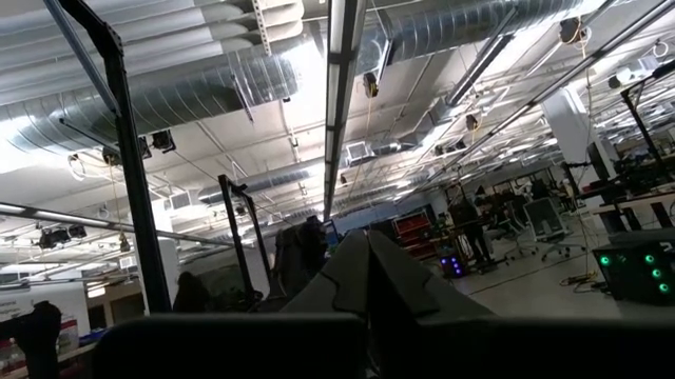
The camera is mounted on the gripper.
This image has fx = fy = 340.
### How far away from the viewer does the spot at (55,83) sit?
Roughly 2.123 meters.

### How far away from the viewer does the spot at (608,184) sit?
Roughly 3.413 meters.

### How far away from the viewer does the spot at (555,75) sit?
Roughly 4.708 meters.

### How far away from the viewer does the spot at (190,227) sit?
Roughly 5.120 meters.

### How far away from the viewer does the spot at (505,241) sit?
Roughly 5.646 meters.

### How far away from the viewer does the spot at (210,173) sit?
Roughly 4.493 meters.

